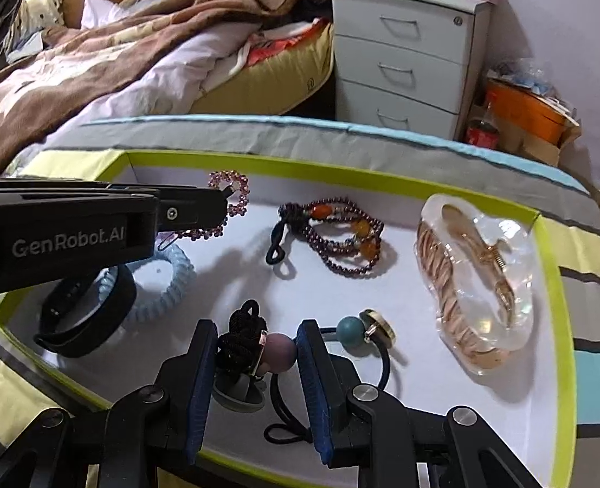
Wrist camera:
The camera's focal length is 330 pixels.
- Does the mauve bead @ (281, 355) or the gold-rimmed disc @ (377, 323) sit farther from the camera?
- the gold-rimmed disc
- Let me know how far beyond the point at (238, 436) the teal bead @ (351, 331) sits along the viewing direction.
- about 2.0 centimeters
- Tell me the distance from the viewpoint to the point at (228, 374).
- about 11.2 centimeters
